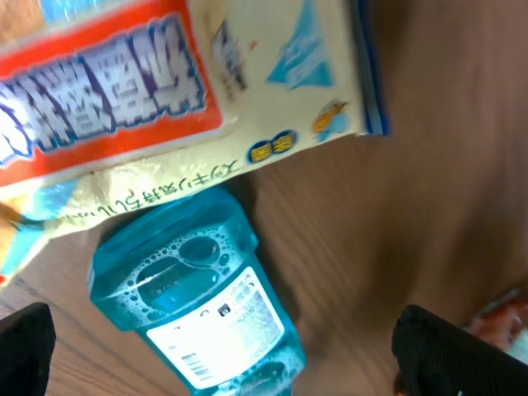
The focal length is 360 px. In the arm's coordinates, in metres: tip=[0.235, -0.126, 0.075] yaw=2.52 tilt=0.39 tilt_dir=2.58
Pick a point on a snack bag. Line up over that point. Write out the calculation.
Snack bag: at (54, 132)
Where the gripper would land: (160, 218)
Offset right in the image ~ -0.034 m
Offset up in the image ~ 0.042 m
Image right, in the arm's axes = (cos(yaw), sin(yaw)) = (cos(2.52), sin(2.52)) = (-0.813, 0.582)
Image up, in the arm's axes = (-sin(yaw), cos(yaw)) = (-0.582, -0.813)
Move = offset right * image right + offset up * image up = -0.034 * (-0.813, 0.582) + 0.042 * (-0.582, -0.813) = (0.003, -0.054) m
Goal = tip + move = (0.235, -0.126) + (0.003, -0.054) = (0.238, -0.180) m
Distance to move = sqrt(0.003**2 + (-0.054)**2) = 0.054 m
Already lined up (within 0.02 m)? 0.054 >= 0.02, so no
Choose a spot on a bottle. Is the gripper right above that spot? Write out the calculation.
Bottle: at (180, 289)
Where the gripper would land: (160, 218)
Offset right in the image ~ 0.004 m
Offset up in the image ~ -0.031 m
Image right, in the arm's axes = (cos(yaw), sin(yaw)) = (cos(2.52), sin(2.52)) = (-0.813, 0.582)
Image up, in the arm's axes = (-sin(yaw), cos(yaw)) = (-0.582, -0.813)
Move = offset right * image right + offset up * image up = 0.004 * (-0.813, 0.582) + (-0.031) * (-0.582, -0.813) = (0.015, 0.028) m
Goal = tip + move = (0.235, -0.126) + (0.015, 0.028) = (0.250, -0.098) m
Distance to move = sqrt(0.015**2 + 0.028**2) = 0.032 m
Lined up (within 0.02 m)? 0.032 >= 0.02, so no
